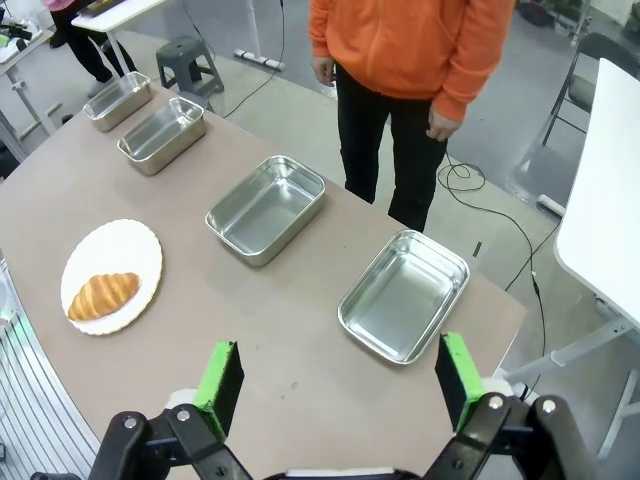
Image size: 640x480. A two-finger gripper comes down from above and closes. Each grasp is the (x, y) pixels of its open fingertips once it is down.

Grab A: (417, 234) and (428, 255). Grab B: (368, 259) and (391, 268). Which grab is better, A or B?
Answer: B

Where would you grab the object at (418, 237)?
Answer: [[379, 247], [391, 268]]

